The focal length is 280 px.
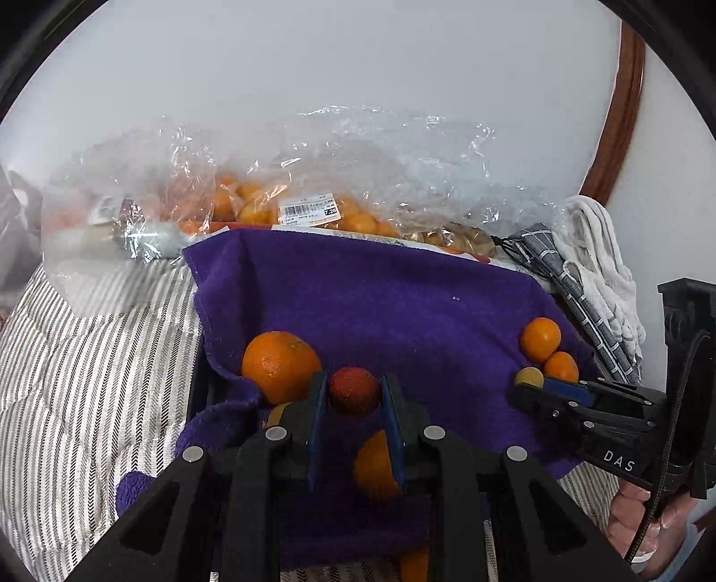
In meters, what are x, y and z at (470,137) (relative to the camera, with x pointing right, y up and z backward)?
(0.146, 0.218, -0.273)

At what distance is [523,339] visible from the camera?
0.717 ft

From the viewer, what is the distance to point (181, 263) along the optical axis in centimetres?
19.9

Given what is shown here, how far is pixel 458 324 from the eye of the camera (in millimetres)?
228

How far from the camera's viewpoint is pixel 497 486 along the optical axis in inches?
2.39

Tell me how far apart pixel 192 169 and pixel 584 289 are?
479 millimetres

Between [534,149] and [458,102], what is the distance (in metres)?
0.191

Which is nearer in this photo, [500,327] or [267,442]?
[267,442]

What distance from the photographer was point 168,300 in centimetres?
17.1

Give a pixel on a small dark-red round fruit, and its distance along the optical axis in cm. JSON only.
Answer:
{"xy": [354, 392], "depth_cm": 10.9}

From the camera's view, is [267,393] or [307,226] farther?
[307,226]

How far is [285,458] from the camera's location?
0.071 metres

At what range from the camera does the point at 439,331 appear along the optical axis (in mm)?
214

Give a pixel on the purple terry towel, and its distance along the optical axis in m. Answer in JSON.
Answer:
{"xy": [381, 296], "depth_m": 0.224}

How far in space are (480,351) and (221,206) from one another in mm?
269

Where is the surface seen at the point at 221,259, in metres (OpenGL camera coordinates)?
(-0.086, 0.033, -0.162)

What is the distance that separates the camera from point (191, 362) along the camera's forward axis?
0.145 metres

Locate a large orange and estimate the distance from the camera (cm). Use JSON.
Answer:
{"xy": [281, 366], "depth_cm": 12.2}

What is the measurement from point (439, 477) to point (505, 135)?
0.485 meters

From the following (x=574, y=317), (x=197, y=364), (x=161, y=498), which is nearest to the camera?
(x=161, y=498)
